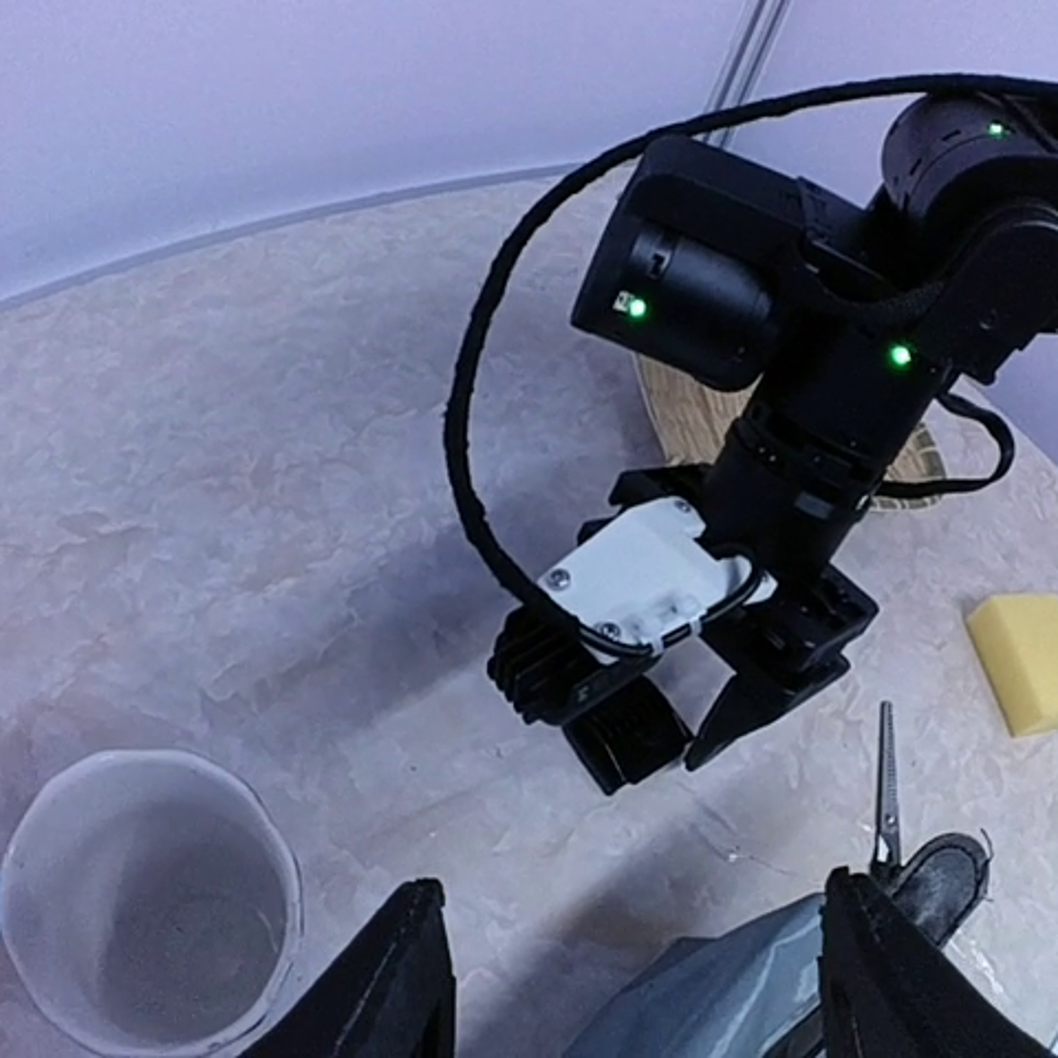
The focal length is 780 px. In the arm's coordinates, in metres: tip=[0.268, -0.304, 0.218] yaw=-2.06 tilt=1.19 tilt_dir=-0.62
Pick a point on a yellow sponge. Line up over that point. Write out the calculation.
Yellow sponge: at (1048, 684)
Where the gripper would land: (465, 1022)
Error right in the picture ≈ 0.313 m
Error up in the picture ≈ 0.170 m
Picture right, in the arm's axes = (cos(yaw), sin(yaw)) = (cos(-2.06), sin(-2.06)) = (-0.470, -0.883)
Picture up, in the arm's axes = (-sin(yaw), cos(yaw)) = (0.883, -0.470)
Move = error right × picture right + error up × picture up = 0.313 × (-0.470, -0.883) + 0.170 × (0.883, -0.470) = (0.003, -0.356) m
New position = tip + move = (0.268, -0.304) + (0.003, -0.356) = (0.271, -0.660) m
Distance to move = √(0.003² + (-0.356)²) = 0.356 m
Lined up already (within 0.02 m)? 0.356 ≥ 0.02, so no
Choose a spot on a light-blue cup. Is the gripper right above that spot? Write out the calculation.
Light-blue cup: at (142, 902)
Where the gripper would land: (465, 1022)
Error right in the picture ≈ -0.125 m
Error up in the picture ≈ 0.023 m
Picture right, in the arm's axes = (cos(yaw), sin(yaw)) = (cos(-2.06), sin(-2.06)) = (-0.470, -0.883)
Picture up, in the arm's axes = (-sin(yaw), cos(yaw)) = (0.883, -0.470)
Move = error right × picture right + error up × picture up = -0.125 × (-0.470, -0.883) + 0.023 × (0.883, -0.470) = (0.079, 0.100) m
New position = tip + move = (0.268, -0.304) + (0.079, 0.100) = (0.347, -0.204) m
Distance to move = √(0.079² + 0.100²) = 0.127 m
Lined up (within 0.02 m)? 0.127 ≥ 0.02, so no
